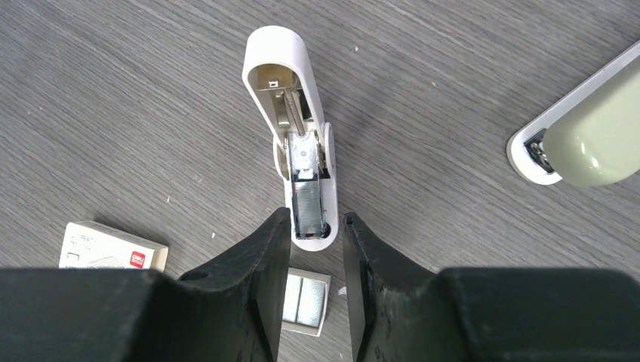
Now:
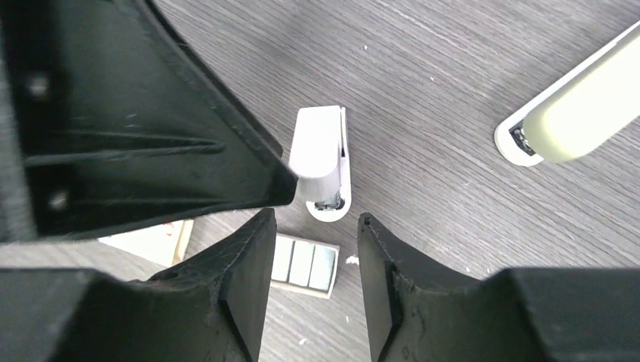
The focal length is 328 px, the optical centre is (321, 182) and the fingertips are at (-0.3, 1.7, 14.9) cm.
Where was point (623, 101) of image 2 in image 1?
out of view
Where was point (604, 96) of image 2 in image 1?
out of view
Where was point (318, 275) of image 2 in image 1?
[308, 310]
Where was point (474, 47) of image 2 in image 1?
[482, 46]
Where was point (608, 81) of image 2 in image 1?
out of view
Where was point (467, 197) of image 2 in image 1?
[475, 219]
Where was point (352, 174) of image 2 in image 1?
[341, 196]
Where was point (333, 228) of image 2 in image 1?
[324, 255]
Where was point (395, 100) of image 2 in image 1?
[391, 109]
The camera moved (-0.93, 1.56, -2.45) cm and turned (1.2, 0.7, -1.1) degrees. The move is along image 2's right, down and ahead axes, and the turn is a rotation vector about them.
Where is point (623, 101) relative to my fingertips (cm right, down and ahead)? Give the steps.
Same point in image 1: out of view, so can't triangulate
Depth: about 13.9 cm
Right of the camera: about 13.0 cm
Down from the camera: about -3.5 cm
From the fingertips = (right, down, depth) - fingertips = (13.0, -3.5, 13.9) - (-0.3, 1.7, 14.9) = (13.3, -5.2, -1.0) cm
Between the fingers? no
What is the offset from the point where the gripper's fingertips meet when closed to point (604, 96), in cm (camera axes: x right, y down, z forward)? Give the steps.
Same point in image 1: out of view, so can't triangulate
Depth: about 13.9 cm
Right of the camera: about 12.2 cm
Down from the camera: about -3.7 cm
From the fingertips = (right, down, depth) - fingertips = (12.2, -3.7, 13.9) - (-0.3, 1.7, 14.9) = (12.5, -5.4, -1.0) cm
Between the fingers? no
